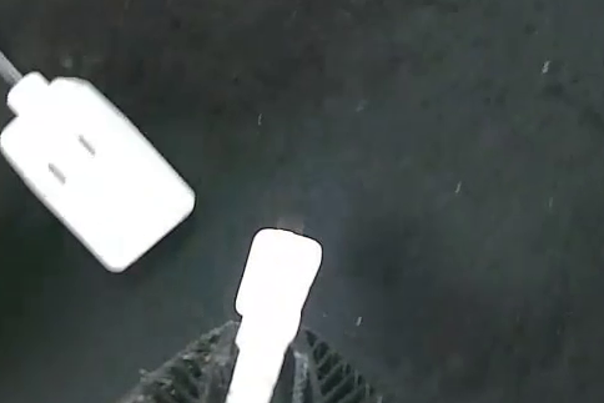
Where along the depth axis is the outlet socket, counting from the camera? Tell me briefly.
Roughly 16 cm.
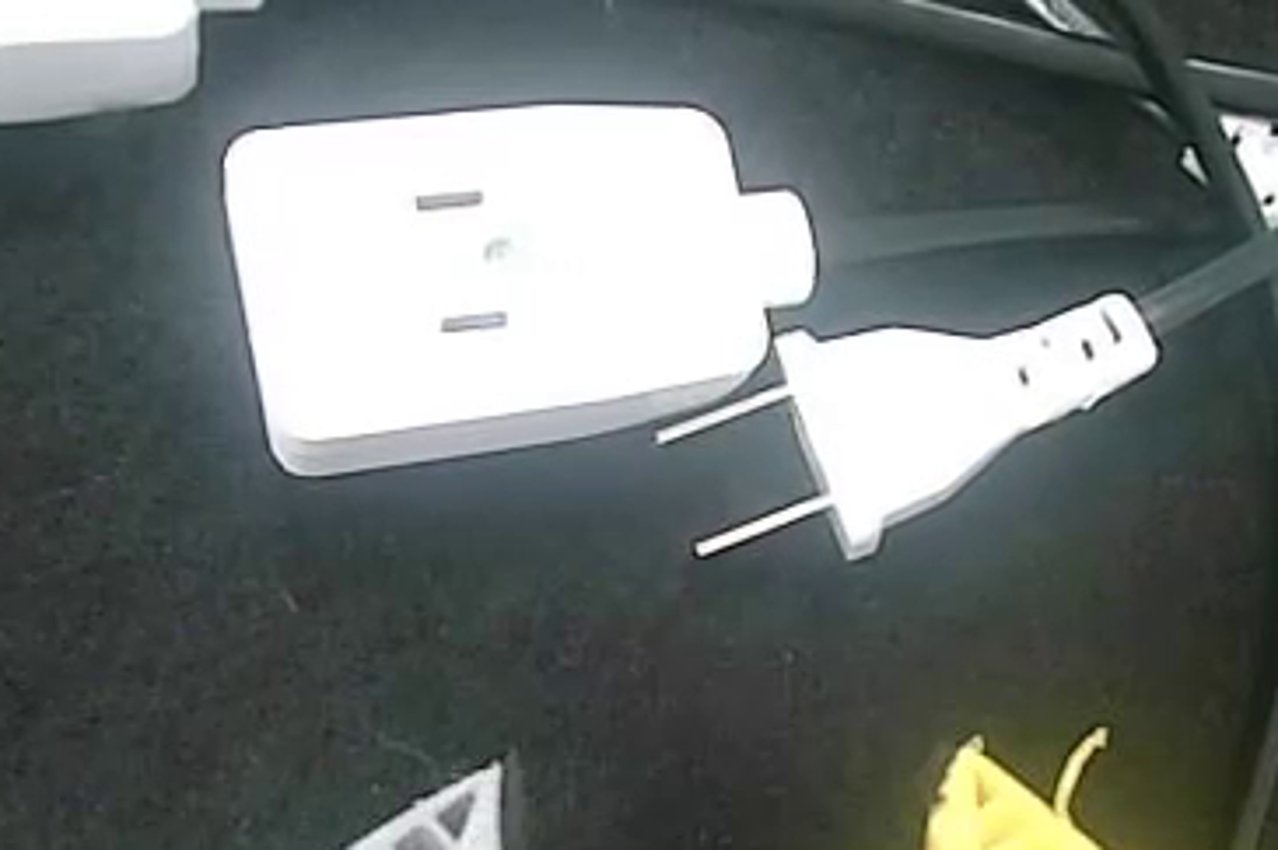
Where along the depth axis is the white outlet socket, counting from the camera? Tell me briefly.
Roughly 15 cm.
